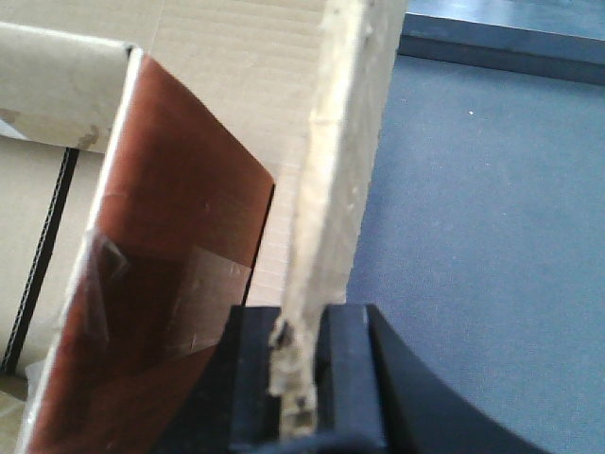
point column 51, row 128 range from camera: 23 cm
depth to point column 359, row 72: 9 cm
depth reading for point column 191, row 214: 15 cm
straight-line distance point column 191, row 214 to point column 51, row 128: 12 cm
